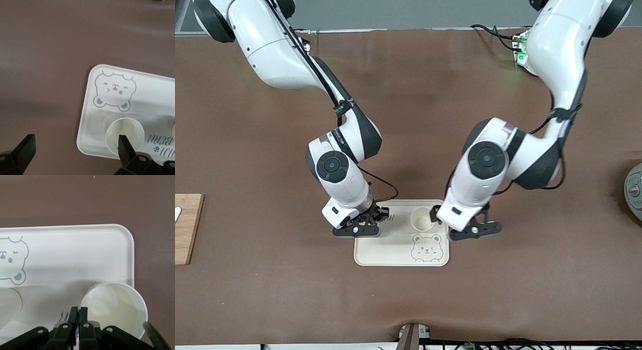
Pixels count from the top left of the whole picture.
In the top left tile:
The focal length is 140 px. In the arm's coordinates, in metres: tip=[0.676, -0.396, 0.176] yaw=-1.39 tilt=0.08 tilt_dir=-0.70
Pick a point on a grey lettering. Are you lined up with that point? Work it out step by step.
Grey lettering: pixel (166, 140)
Going straight down, the gripper lands at: (76, 112)
Offset right in the image ~ 0.227 m
Offset up in the image ~ -0.079 m
Image right, in the arm's axes = (cos(yaw), sin(yaw)) = (cos(-1.39), sin(-1.39)) = (0.180, -0.984)
Image up, in the arm's axes = (-sin(yaw), cos(yaw)) = (0.984, 0.180)
Move = offset right * image right + offset up * image up = 0.227 * (0.180, -0.984) + (-0.079) * (0.984, 0.180) = (-0.037, -0.238) m
Target = tip + move = (0.676, -0.396) + (-0.037, -0.238) = (0.639, -0.634) m
Distance to move = sqrt((-0.037)**2 + (-0.238)**2) = 0.241 m
Lined up (within 0.02 m)? 0.241 >= 0.02, so no
